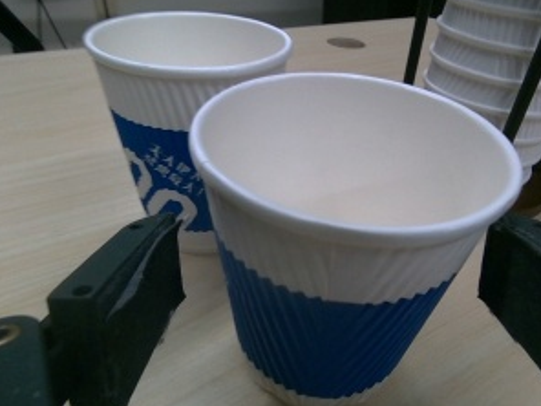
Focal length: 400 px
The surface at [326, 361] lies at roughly 0.100 meters from the camera.
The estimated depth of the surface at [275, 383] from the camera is 0.120 meters.
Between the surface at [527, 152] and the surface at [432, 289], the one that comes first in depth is the surface at [432, 289].
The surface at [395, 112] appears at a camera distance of 0.126 meters.
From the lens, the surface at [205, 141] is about 0.100 meters away.
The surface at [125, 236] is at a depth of 0.084 meters.
